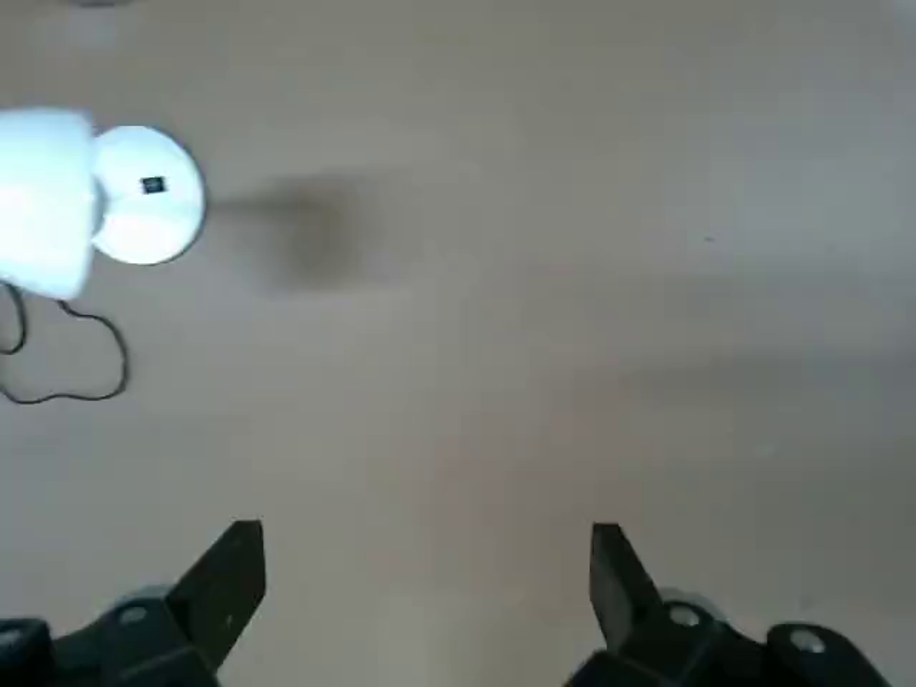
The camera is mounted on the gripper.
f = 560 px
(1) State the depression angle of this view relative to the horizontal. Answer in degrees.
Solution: 81
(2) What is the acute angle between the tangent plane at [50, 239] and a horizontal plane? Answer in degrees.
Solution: 27
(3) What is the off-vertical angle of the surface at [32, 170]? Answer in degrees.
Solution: 77
